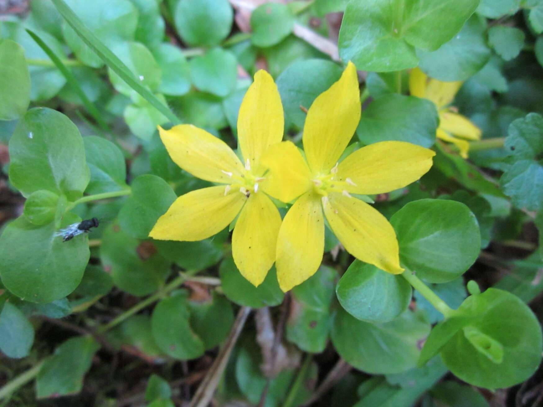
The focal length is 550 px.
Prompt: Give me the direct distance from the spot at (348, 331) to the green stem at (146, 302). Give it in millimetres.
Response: Approx. 33 millimetres

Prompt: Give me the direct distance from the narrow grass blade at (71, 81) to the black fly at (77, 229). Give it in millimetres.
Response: Approx. 27 millimetres

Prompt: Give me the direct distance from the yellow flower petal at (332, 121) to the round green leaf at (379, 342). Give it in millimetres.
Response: Approx. 42 millimetres

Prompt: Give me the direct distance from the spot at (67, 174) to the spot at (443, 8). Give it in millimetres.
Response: Approx. 50 millimetres

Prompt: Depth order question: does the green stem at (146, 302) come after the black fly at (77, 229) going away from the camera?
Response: Yes

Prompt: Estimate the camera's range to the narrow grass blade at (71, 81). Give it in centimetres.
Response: Approx. 8.2 centimetres

